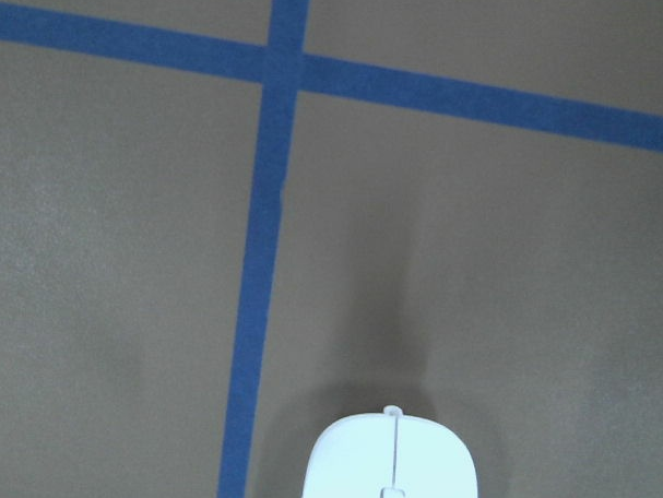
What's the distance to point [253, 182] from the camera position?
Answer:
0.159 m
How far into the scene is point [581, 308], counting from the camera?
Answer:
0.169 m
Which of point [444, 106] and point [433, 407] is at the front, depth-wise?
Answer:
Point [444, 106]
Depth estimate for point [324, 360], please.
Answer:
0.176 m
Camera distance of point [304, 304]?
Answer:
0.170 m
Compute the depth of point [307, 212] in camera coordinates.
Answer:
0.161 m
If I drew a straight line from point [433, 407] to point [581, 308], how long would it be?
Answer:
0.061 m
